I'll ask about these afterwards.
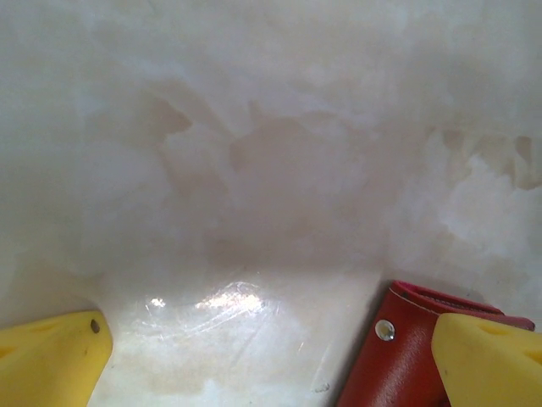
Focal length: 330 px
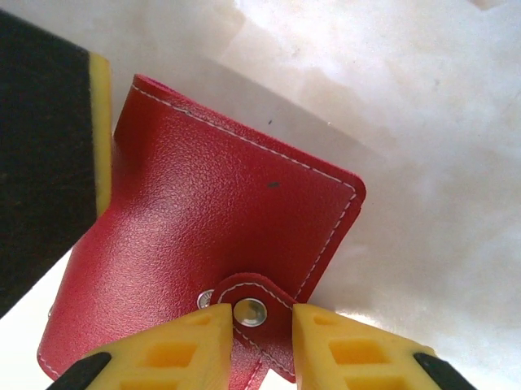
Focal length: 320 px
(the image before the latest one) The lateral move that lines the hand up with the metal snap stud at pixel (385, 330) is 0.042 metres right.
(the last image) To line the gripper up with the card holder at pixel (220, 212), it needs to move 0.012 metres left.
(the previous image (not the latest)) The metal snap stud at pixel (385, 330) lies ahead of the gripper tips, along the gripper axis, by 0.018 metres.
